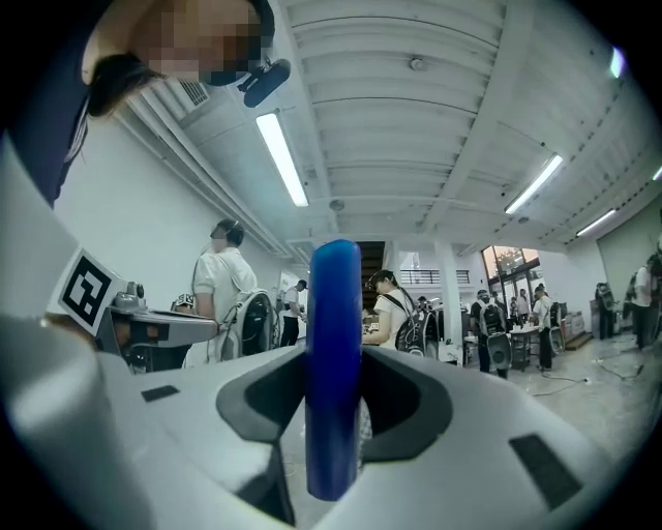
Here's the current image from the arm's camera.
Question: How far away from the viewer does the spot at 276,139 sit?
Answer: 110.0 centimeters

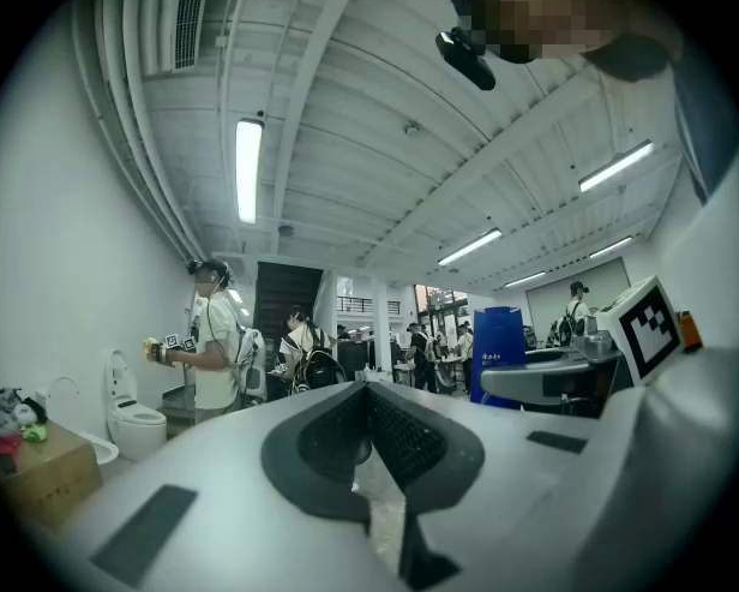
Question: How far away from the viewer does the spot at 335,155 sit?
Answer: 151.1 centimeters

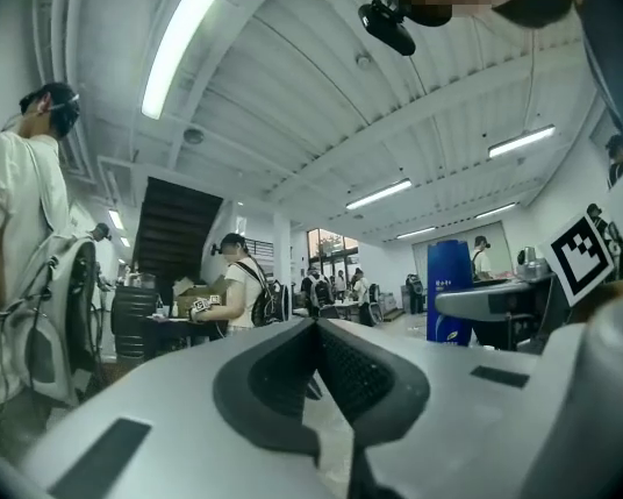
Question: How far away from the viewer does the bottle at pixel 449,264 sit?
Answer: 17.7 centimeters

